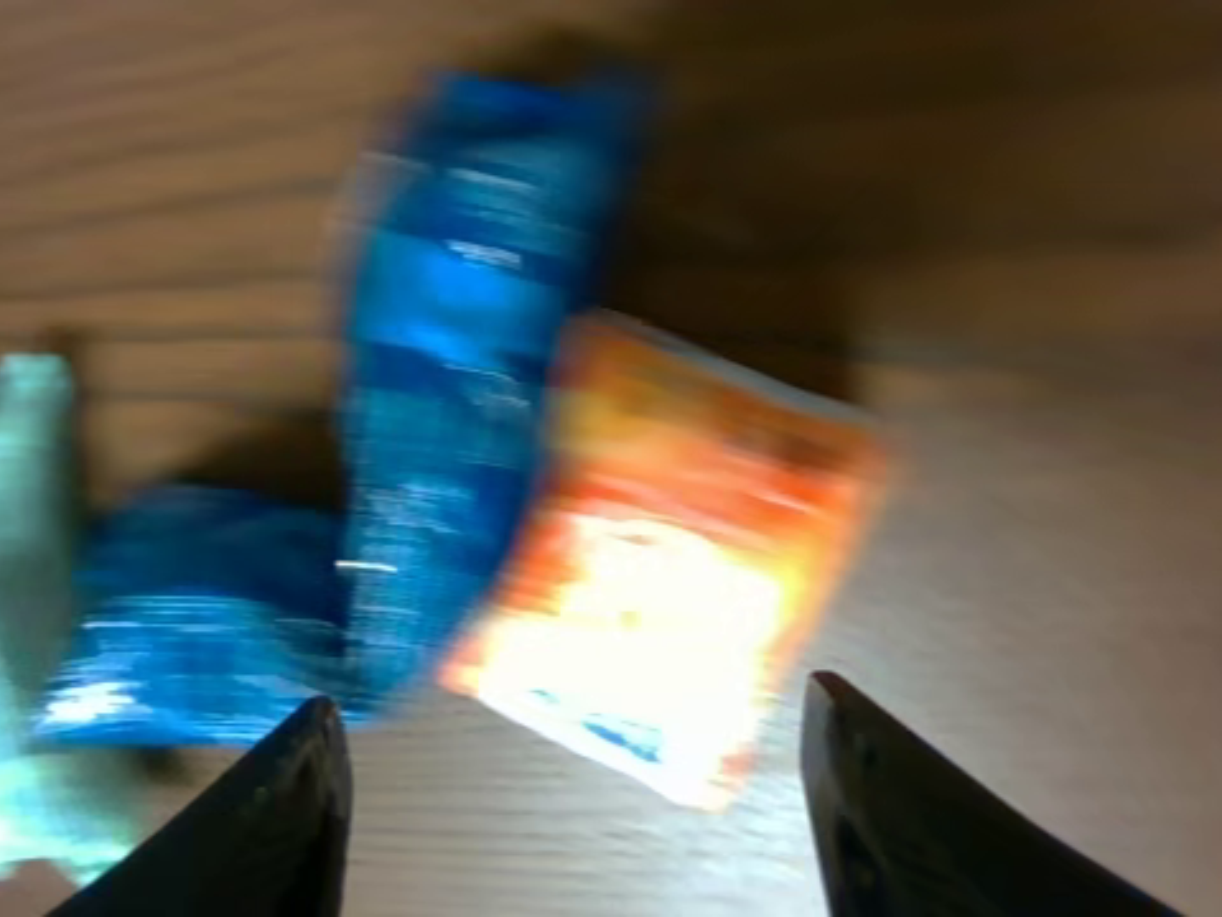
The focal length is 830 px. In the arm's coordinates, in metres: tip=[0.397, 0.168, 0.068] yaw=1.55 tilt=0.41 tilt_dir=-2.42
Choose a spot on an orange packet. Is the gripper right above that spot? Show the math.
Orange packet: at (675, 564)
Going straight down, the gripper lands at: (627, 633)
Offset right in the picture ≈ 0.008 m
Offset up in the picture ≈ 0.013 m
Picture right, in the arm's axes = (cos(yaw), sin(yaw)) = (cos(1.55), sin(1.55)) = (0.021, 1.000)
Picture up, in the arm's axes = (-sin(yaw), cos(yaw)) = (-1.000, 0.021)
Move = offset right · picture right + offset up · picture up = 0.008 · (0.021, 1.000) + 0.013 · (-1.000, 0.021) = (-0.013, 0.008) m
Target = tip + move = (0.397, 0.168) + (-0.013, 0.008) = (0.384, 0.176) m
Distance to move = √((-0.013)² + 0.008²) = 0.015 m
Lined up (within 0.02 m)? 0.015 < 0.02, so yes
